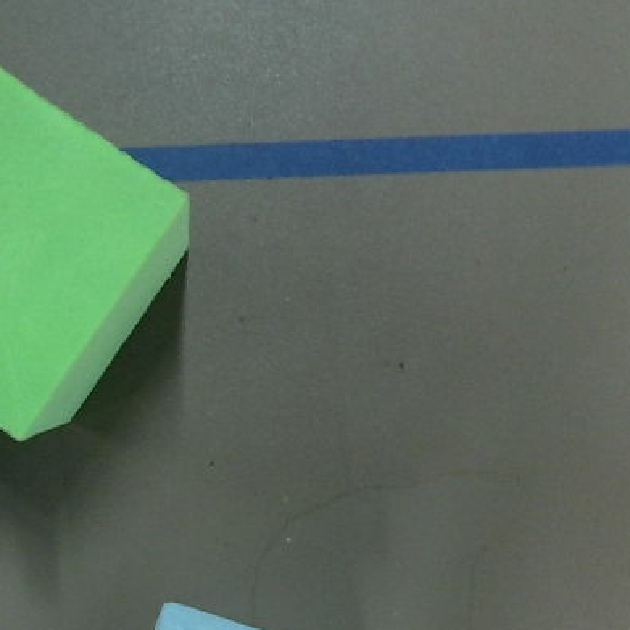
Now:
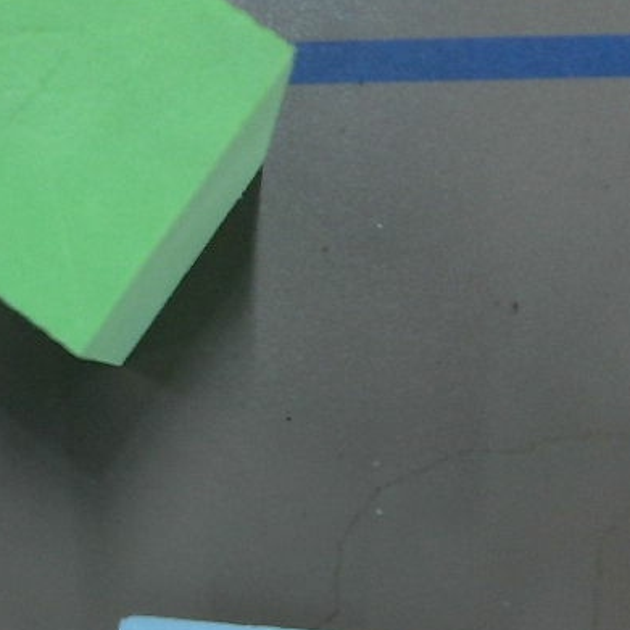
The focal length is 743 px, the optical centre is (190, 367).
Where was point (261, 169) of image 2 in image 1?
[185, 256]
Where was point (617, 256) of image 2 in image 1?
[487, 323]
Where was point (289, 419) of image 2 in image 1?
[213, 464]
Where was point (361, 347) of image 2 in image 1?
[273, 402]
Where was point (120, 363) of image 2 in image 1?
[68, 421]
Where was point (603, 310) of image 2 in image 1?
[475, 368]
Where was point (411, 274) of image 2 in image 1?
[314, 340]
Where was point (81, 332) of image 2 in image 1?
[21, 422]
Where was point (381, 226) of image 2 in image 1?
[288, 300]
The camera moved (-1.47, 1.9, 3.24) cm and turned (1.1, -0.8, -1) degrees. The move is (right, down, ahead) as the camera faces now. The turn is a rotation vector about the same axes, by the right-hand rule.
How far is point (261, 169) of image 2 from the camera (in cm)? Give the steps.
Same point in image 1: (185, 256)
Lens distortion: small
With the camera's turn undone = (185, 256) rotated by (-1.1, 0.8, 1) degrees = (197, 271)
Parallax in y = 271 - 169 = 102 px
Pixels from centre = 271 - 367 = -96 px
Depth = (focal length * move down - pixels from centre * move ahead) / parallax = (743 * 1.9 - (-96) * 3.24) / 102 = (1411.7 - (-311.04)) / 102 = 1722.74 / 102 = 16.9 cm
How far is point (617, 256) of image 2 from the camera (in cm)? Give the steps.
Same point in image 1: (487, 323)
Lens distortion: small
With the camera's turn undone = (487, 323) rotated by (-1.1, 0.8, 1) degrees = (499, 342)
Parallax in x = 499 - 617 = -118 px
Pixels from centre = 499 - 190 = 309 px
Depth = (focal length * move right - pixels from centre * move ahead) / parallax = (743 * (-1.47) - 309 * 3.24) / (-118) = (-1092.21 - 1001.16) / (-118) = -2093.37 / (-118) = 17.7 cm
